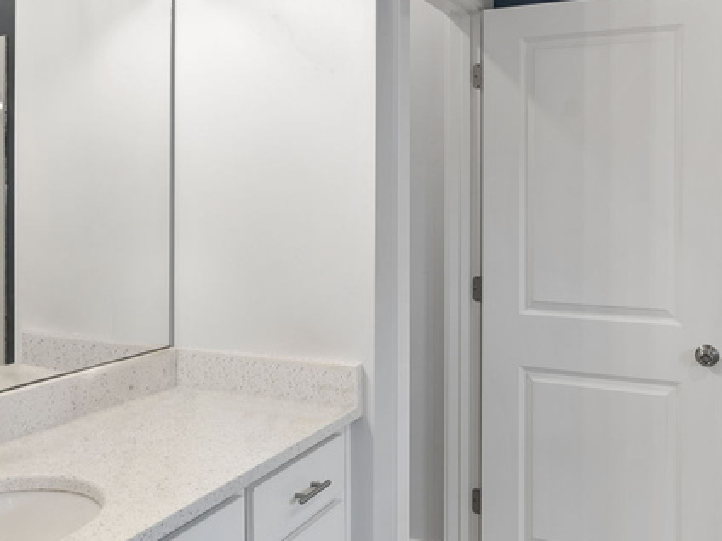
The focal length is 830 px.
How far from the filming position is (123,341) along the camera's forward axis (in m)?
1.99

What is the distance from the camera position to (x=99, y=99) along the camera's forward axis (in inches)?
74.6

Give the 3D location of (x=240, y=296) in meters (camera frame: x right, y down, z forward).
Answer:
(-0.31, 0.06, 2.09)

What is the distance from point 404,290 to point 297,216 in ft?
1.10

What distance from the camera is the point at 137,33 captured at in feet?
6.51

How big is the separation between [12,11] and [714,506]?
2296mm

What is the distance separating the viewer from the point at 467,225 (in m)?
2.83

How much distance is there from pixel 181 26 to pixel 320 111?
48cm

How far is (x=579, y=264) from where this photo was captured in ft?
8.59

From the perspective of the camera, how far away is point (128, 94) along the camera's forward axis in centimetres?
198

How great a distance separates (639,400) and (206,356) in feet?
4.31

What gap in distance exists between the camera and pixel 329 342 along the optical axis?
1996mm

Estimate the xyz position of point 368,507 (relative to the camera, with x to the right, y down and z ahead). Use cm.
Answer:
(1, 55, 202)

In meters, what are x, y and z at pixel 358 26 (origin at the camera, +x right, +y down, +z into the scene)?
(-0.01, -0.57, 1.89)

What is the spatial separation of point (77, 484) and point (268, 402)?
0.62m

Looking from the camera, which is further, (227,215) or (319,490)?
(227,215)

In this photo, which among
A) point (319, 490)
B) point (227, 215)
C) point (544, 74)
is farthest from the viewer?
point (544, 74)

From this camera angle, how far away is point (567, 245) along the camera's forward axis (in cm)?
263

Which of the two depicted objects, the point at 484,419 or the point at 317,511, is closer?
the point at 317,511

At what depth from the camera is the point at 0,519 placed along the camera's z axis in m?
1.44

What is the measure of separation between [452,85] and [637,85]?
0.61 metres

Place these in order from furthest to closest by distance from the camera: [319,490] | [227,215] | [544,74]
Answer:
[544,74]
[227,215]
[319,490]

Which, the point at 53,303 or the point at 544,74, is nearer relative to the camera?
the point at 53,303
